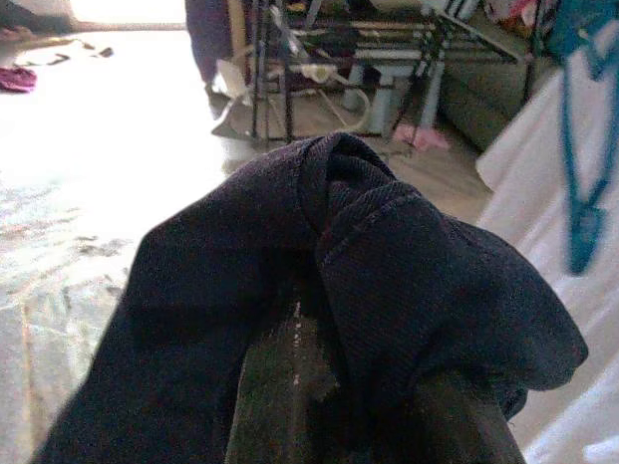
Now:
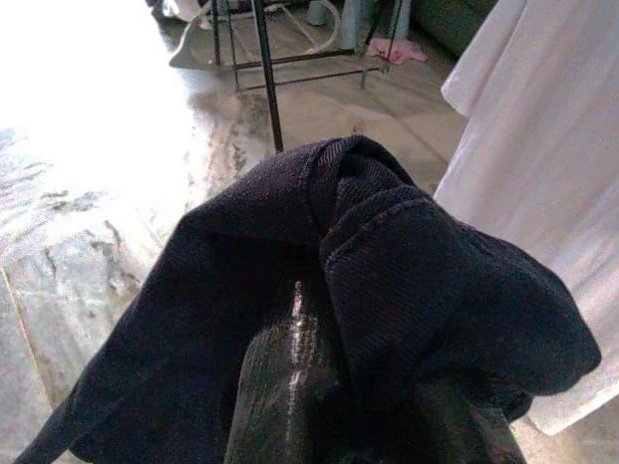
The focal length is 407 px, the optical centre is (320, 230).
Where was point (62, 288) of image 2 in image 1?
[71, 327]
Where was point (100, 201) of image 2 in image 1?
[124, 249]
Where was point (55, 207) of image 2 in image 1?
[83, 250]
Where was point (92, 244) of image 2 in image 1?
[107, 288]
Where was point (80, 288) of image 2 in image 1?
[87, 329]
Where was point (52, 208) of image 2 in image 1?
[80, 251]
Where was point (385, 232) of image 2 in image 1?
on the gripper
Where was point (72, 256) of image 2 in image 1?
[87, 298]
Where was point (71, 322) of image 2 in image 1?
[72, 362]
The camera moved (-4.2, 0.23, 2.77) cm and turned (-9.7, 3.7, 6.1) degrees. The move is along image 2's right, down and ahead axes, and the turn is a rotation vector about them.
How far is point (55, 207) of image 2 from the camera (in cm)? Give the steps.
In image 1: (83, 250)
Lens distortion: small
Without the rotation = (83, 250) rotated by (9.7, -3.7, -6.1) degrees = (46, 208)
Shift in x = 46 - 55 = -9 px, too small to triangulate
Depth ≈ 99.8 cm
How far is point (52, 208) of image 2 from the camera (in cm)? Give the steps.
In image 1: (80, 251)
Lens distortion: small
Without the rotation = (80, 251) rotated by (9.7, -3.7, -6.1) degrees = (43, 209)
Shift in x = 43 - 52 = -9 px, too small to triangulate
Depth ≈ 99.5 cm
